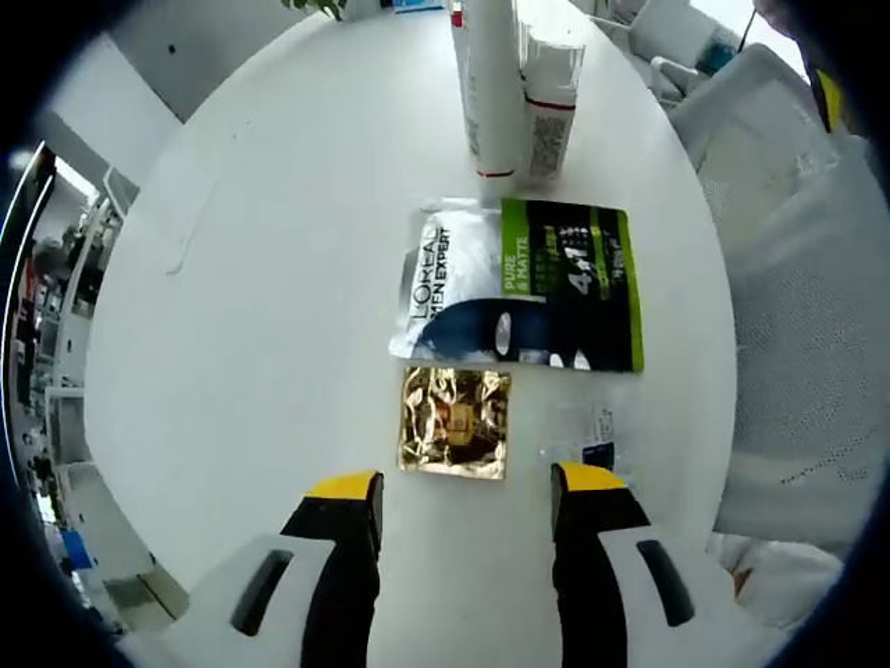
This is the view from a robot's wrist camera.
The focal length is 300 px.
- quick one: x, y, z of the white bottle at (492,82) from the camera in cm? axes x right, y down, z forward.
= (1.9, -11.5, 9.8)
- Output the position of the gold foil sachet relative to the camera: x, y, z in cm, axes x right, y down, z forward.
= (0.0, 4.2, 16.7)
